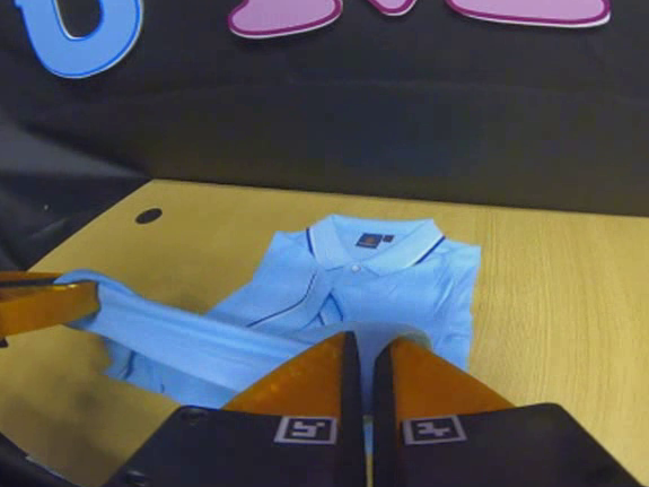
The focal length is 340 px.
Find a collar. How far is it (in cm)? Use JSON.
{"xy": [333, 234], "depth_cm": 48.9}
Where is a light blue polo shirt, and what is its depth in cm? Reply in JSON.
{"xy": [368, 277], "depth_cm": 41.7}
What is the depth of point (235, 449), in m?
0.053
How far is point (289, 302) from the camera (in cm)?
38.4
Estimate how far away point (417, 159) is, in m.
0.464
